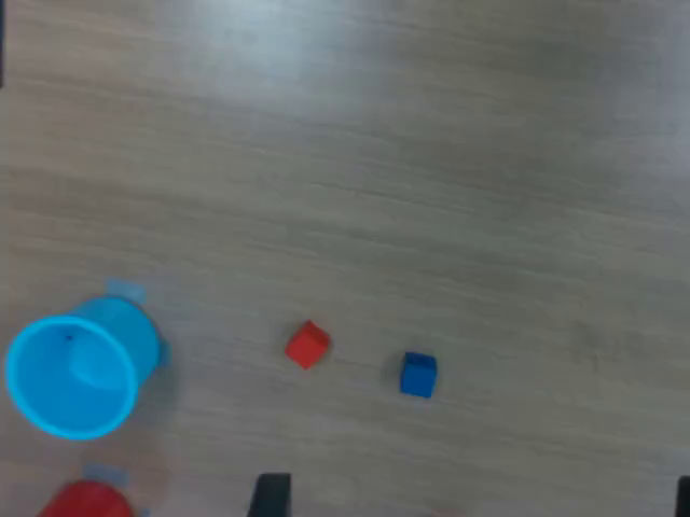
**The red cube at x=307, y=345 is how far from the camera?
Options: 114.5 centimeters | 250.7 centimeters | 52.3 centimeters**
52.3 centimeters

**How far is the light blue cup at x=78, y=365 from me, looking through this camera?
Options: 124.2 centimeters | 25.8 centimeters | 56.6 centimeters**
56.6 centimeters

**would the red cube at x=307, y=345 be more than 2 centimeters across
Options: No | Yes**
Yes

